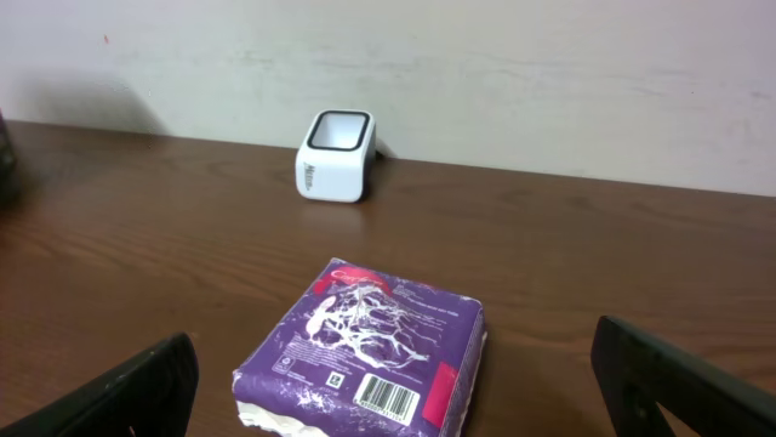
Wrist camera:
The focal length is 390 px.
1. Is the white barcode scanner near (335,155) within 3 centimetres of the gripper's line of approach? (Y/N)
N
2. In 3D, how far are the fingertips from the purple pack near (359,369), in cm?
13.5
3. What forward advance puts the fingertips level with the white barcode scanner near (335,155), in cm?
38.2
